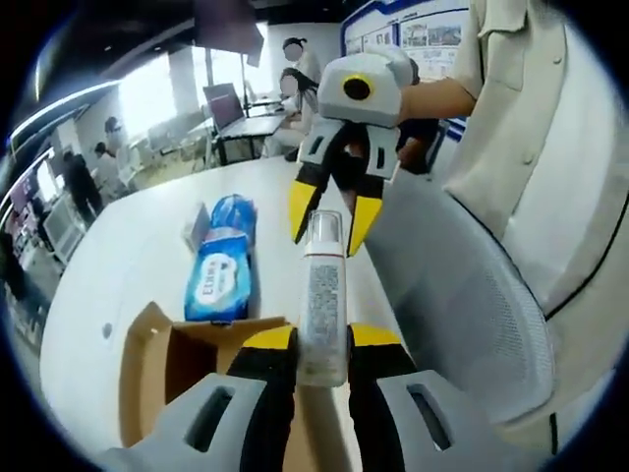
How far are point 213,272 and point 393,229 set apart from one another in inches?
13.01

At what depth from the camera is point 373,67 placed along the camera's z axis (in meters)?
0.123

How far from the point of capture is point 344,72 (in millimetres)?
129

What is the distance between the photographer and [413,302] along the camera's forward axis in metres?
0.309

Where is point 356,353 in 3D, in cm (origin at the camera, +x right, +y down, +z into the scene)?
(1.5, 5.1, 7.8)

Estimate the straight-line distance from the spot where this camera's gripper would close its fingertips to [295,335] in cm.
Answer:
2.3

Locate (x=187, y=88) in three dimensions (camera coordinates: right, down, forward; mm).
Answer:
(-2949, -3190, 2948)

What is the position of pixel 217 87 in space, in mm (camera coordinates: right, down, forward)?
(-481, -676, 686)

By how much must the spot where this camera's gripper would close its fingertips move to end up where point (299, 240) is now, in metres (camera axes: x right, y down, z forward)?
(-0.016, -0.046, 0.040)

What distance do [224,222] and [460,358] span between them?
1.553ft

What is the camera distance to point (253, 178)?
0.648m

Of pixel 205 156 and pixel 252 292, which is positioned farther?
pixel 205 156

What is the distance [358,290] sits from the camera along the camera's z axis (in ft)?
1.093

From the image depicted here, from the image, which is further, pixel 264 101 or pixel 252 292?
pixel 264 101

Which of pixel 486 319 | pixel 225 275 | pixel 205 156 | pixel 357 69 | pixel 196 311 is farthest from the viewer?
pixel 205 156

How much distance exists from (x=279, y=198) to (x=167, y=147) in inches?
180.02

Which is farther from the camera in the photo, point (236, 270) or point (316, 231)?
point (236, 270)

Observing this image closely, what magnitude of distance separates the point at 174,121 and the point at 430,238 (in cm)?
494.9

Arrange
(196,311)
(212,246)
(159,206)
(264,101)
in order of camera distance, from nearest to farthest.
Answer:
(196,311)
(212,246)
(159,206)
(264,101)

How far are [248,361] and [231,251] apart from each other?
32.5cm

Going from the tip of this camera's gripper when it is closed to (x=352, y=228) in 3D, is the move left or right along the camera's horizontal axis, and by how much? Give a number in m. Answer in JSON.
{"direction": "right", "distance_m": 0.025}

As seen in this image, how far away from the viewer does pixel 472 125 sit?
0.226 m

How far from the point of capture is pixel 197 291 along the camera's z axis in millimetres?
289

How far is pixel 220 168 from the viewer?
0.745 metres

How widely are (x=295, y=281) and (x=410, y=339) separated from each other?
220 mm

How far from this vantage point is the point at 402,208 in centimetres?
34.8

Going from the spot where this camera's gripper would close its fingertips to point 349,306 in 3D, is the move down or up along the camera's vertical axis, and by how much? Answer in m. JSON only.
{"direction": "down", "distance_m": 0.063}
